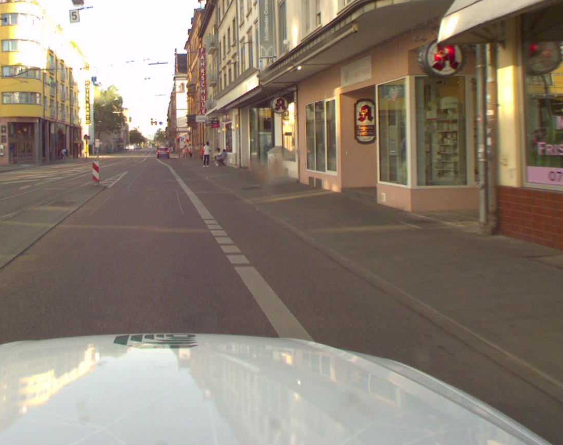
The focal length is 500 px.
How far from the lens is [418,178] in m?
13.4

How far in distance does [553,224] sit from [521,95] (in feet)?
5.86

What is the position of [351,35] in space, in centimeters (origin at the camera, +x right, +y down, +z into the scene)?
(123, -342, 953)

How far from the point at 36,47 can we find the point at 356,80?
4555 cm

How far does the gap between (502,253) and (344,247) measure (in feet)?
6.20

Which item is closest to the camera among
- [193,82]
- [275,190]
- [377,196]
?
[377,196]

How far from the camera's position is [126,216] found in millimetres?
10559

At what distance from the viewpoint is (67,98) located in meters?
63.9

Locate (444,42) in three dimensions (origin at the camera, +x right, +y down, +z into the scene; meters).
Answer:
(2.24, -2.58, 7.74)

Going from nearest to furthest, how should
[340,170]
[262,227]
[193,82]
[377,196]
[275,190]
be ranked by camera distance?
1. [262,227]
2. [377,196]
3. [340,170]
4. [275,190]
5. [193,82]

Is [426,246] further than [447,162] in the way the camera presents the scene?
No

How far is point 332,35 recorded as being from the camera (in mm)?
10424

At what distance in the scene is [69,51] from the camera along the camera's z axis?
6530cm

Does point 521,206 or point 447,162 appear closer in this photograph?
point 521,206

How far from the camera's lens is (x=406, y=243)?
26.2 ft

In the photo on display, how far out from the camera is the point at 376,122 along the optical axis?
39.8ft

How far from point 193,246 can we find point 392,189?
554 centimetres

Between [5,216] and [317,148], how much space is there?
1004 cm

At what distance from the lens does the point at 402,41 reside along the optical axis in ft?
35.2

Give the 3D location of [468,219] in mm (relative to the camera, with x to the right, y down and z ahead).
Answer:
(2990, -132, 9773)

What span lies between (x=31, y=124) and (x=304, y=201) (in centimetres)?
5383

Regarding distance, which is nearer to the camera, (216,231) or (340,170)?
(216,231)

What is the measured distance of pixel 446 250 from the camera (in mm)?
7542
